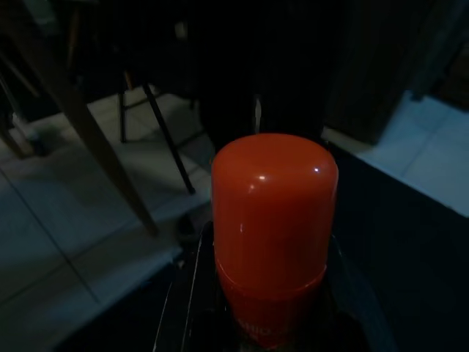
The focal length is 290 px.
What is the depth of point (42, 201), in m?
0.926
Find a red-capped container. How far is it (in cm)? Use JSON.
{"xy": [274, 181], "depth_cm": 5.7}
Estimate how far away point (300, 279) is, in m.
0.060
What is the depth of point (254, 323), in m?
0.065
